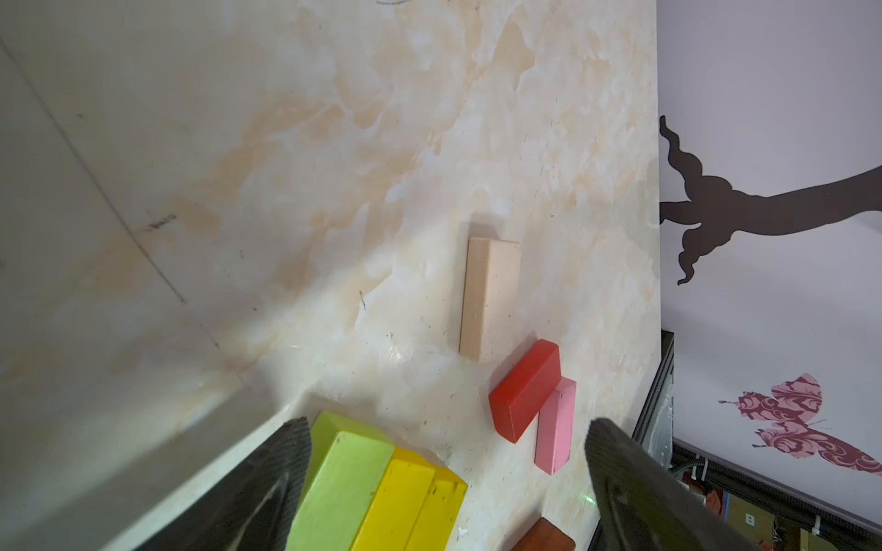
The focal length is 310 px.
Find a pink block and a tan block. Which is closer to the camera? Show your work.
Pink block: at (555, 425), depth ~ 22.2 cm
Tan block: at (489, 299), depth ~ 15.9 cm
Comparison: 15.9 < 22.2
Closer to the camera: tan block
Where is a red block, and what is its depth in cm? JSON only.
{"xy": [525, 389], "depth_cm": 18.5}
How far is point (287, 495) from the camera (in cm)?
8.6
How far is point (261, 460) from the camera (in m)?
0.08
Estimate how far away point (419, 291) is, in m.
0.13
